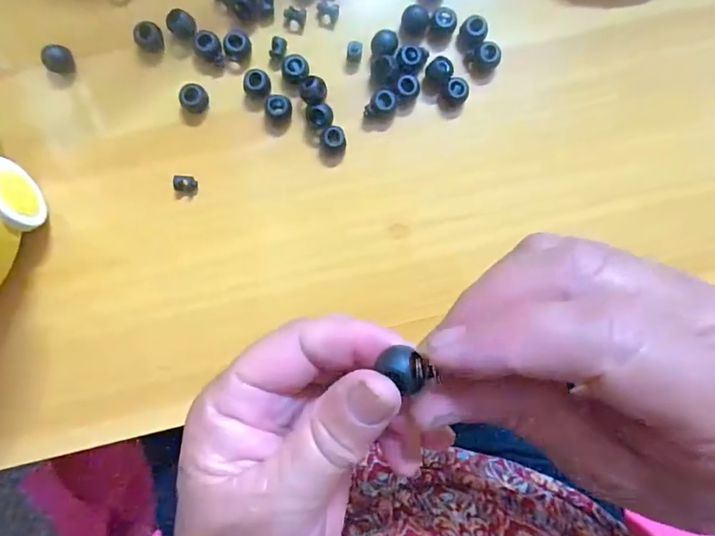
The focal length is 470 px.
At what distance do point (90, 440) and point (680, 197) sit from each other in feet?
1.296

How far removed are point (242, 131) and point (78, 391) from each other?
183 millimetres

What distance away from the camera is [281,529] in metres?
0.143

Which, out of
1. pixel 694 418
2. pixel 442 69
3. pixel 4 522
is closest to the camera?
pixel 694 418

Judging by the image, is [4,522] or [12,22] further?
[4,522]

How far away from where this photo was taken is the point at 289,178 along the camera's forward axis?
0.278m

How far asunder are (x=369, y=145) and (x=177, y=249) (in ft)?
0.426

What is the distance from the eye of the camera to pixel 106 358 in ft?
0.927

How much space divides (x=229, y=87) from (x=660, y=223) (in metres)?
0.284

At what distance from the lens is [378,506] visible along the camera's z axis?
300 mm

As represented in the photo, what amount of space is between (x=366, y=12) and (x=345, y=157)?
87 millimetres

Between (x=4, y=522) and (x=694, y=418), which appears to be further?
(x=4, y=522)

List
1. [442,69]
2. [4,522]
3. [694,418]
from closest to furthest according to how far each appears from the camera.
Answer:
[694,418] → [442,69] → [4,522]

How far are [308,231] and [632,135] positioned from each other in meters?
0.217

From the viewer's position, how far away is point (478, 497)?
294 millimetres

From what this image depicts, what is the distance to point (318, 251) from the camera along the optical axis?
28.2cm

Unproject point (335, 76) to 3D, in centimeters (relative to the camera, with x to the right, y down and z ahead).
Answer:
(-1.3, -11.3, 27.8)

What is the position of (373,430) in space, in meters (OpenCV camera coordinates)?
(0.005, 0.049, 0.142)

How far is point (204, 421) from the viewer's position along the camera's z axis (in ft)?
0.517

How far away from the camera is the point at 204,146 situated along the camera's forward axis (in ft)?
0.908

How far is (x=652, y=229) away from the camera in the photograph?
306 millimetres

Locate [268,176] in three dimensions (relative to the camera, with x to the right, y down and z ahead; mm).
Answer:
(-53, -54, 278)

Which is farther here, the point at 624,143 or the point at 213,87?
the point at 624,143
